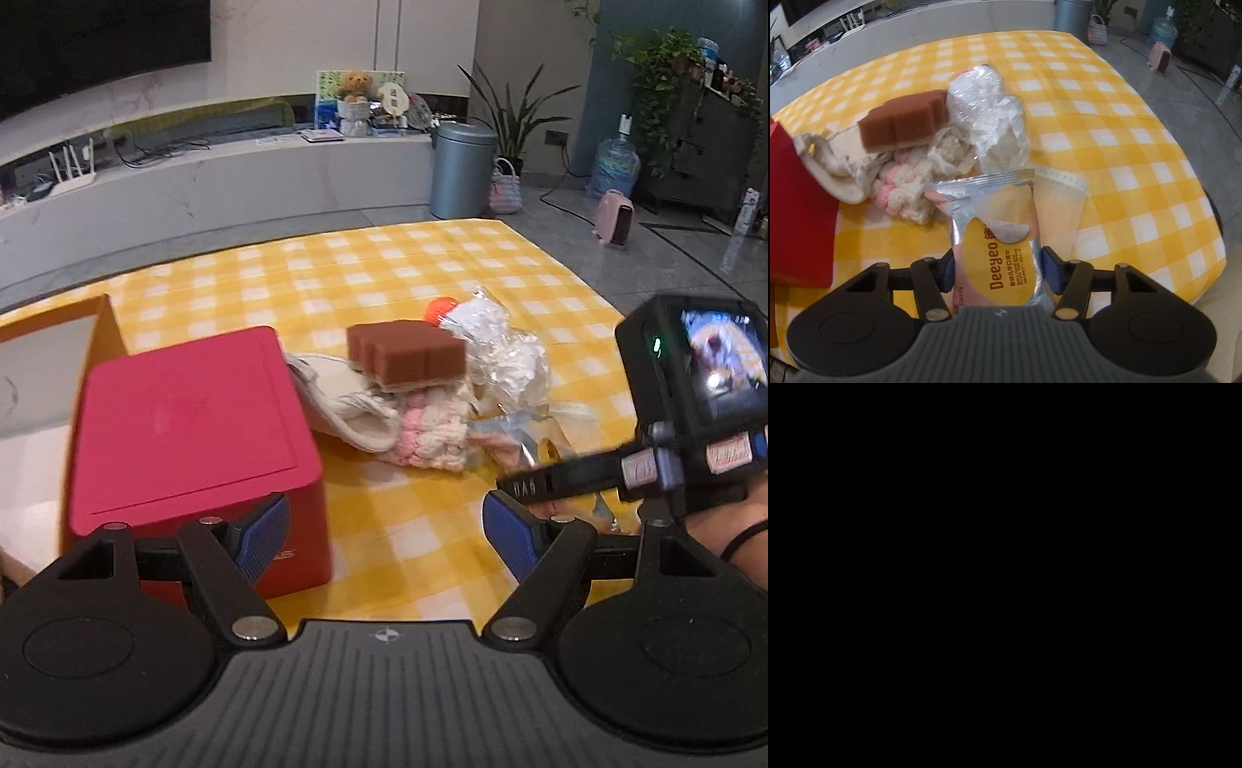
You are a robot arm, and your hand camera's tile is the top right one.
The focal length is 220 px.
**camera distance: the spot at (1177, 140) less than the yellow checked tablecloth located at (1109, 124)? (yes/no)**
No

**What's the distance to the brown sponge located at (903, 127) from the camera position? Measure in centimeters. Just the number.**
14.9

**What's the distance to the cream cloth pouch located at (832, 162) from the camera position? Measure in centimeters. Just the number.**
15.5

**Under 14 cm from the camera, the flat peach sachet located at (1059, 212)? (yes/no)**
No

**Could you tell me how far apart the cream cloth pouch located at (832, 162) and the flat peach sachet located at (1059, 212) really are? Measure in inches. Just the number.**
8.2

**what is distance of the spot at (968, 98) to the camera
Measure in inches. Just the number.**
6.8

